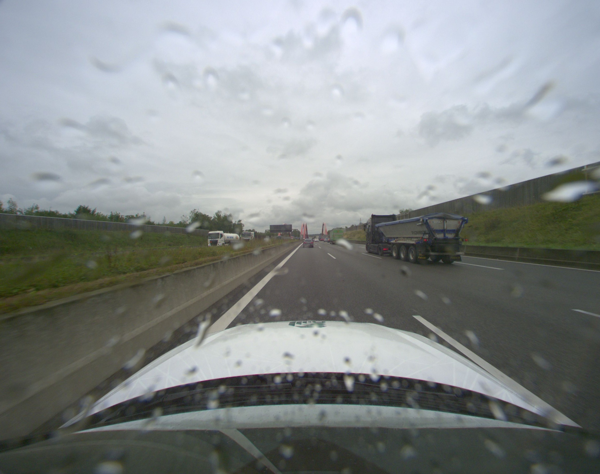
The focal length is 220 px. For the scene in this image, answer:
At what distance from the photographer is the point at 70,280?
3.80 meters

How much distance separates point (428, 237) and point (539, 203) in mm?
17362

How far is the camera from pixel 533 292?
20.4ft

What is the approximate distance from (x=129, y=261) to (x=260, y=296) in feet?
12.4

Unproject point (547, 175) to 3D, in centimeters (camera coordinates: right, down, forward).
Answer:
(2304, -566, 2123)

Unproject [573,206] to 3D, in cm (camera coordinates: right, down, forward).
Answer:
(2062, -218, 1721)

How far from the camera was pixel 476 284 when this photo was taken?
7333mm

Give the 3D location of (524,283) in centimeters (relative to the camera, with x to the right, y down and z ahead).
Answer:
(738, 159, 754)

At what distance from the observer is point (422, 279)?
27.4 feet

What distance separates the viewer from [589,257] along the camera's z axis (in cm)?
1126

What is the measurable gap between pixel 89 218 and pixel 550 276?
167ft

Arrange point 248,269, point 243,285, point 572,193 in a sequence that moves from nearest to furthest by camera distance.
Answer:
point 243,285 → point 248,269 → point 572,193

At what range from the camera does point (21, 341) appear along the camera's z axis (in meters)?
1.86

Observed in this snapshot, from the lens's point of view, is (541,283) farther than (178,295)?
Yes

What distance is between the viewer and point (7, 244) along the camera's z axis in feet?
69.7

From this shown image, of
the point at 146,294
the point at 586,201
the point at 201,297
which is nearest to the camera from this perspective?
the point at 146,294

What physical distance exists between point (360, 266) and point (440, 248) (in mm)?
4303

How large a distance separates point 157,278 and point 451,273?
10.8m

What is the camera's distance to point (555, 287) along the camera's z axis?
681cm

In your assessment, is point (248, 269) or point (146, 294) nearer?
point (146, 294)

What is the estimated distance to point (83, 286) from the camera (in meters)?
3.14

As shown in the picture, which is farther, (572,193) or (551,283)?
(572,193)

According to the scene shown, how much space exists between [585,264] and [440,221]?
756 centimetres
